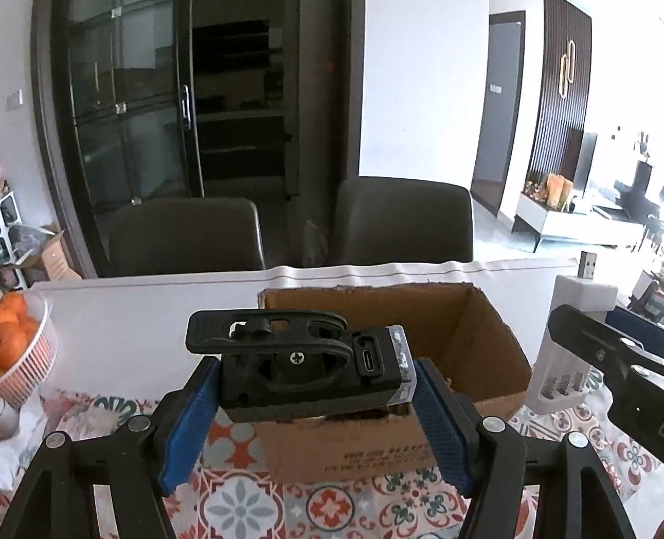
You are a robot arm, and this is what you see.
closer one? the surface at (350, 95) / the rubber mount strap at (304, 368) Answer: The rubber mount strap at (304, 368).
Relative to the camera, is the charger at (553, 375) nearer than the patterned tile cloth at (243, 502)? True or false? Answer: True.
Along the viewing direction, how far away is the open cardboard box at (479, 337) (mm)? No need to be exact. Answer: 316 mm.
I want to know how far the surface at (554, 274) is from the camera. [mm] No need to be exact. Answer: 642 mm.
distance camera the surface at (87, 327)
[mm] No need to be exact. Answer: 435 mm.
